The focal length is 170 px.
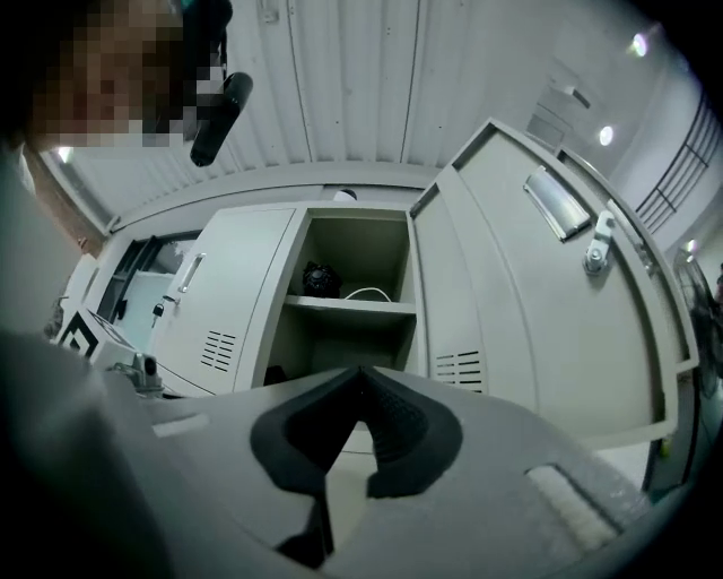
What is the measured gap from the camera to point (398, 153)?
1081 millimetres

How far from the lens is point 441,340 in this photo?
0.217m

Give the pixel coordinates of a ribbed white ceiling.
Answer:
(363, 79)

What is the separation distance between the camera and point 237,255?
1.044 ft

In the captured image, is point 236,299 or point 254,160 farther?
point 254,160

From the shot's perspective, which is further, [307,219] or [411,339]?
[307,219]

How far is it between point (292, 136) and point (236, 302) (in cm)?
137.5

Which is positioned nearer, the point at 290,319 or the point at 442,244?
the point at 442,244

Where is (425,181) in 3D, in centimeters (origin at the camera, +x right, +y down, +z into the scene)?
(46.5, -76.2, 110.9)

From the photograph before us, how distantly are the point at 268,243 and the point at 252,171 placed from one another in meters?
1.436

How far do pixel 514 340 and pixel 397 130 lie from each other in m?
1.384

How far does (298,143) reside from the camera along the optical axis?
102.9cm

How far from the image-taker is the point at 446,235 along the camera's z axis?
25.4 centimetres

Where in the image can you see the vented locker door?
(543, 294)

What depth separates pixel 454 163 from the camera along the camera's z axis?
248mm

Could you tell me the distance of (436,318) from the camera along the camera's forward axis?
0.236 meters

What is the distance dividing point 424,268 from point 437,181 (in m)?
0.178

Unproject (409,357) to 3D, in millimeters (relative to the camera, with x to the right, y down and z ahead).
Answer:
(102, 159, 347)

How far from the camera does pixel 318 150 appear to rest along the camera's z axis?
109.0 cm
